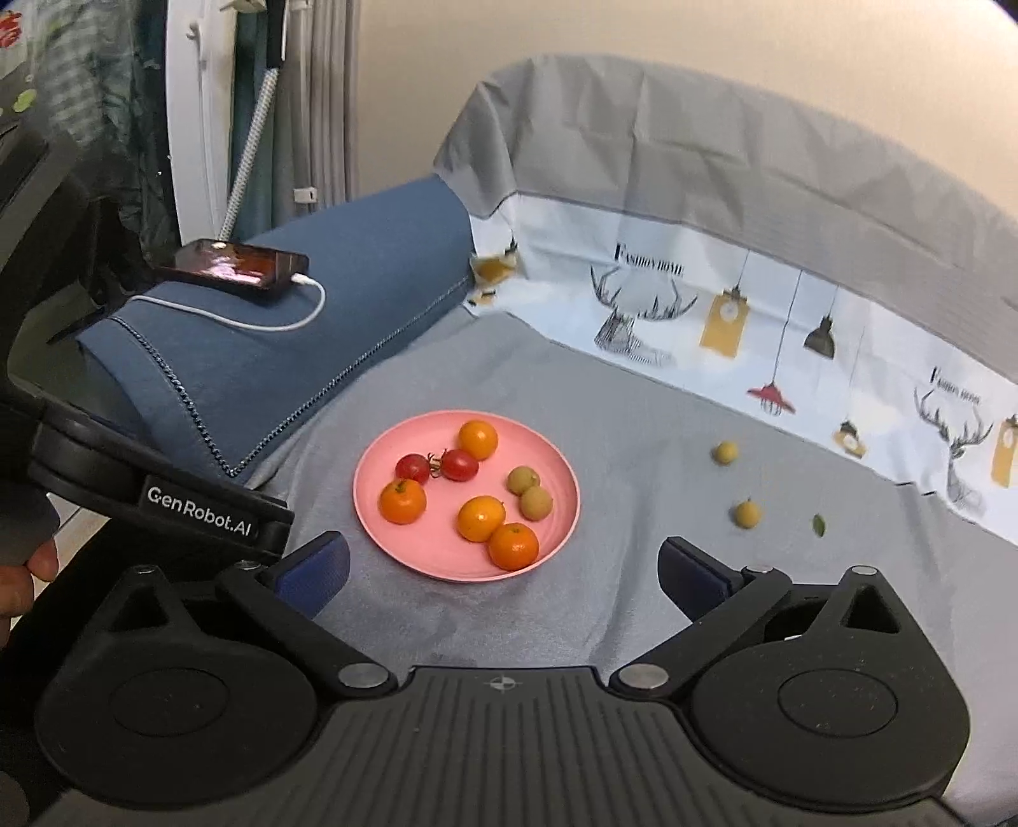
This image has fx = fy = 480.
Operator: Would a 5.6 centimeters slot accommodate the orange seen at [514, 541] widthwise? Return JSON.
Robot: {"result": true}
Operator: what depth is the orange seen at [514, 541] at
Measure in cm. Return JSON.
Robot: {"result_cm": 36.6}
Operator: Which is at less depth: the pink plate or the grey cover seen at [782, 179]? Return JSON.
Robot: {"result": "pink plate"}
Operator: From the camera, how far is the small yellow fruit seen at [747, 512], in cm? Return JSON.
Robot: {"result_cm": 43.4}
